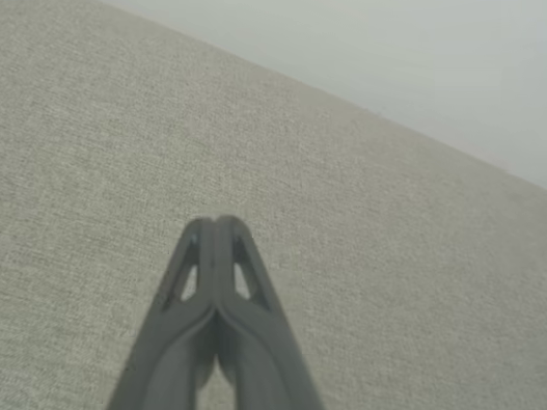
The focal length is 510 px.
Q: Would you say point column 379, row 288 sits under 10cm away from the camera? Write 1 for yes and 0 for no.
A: 0
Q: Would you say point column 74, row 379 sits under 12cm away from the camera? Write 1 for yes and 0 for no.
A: 0
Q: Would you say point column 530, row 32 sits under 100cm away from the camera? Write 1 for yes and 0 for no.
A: 1
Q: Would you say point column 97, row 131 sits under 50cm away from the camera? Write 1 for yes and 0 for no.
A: 1
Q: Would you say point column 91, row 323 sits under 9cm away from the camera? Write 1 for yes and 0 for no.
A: 0
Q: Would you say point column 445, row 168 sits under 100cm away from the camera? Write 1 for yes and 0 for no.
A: 1
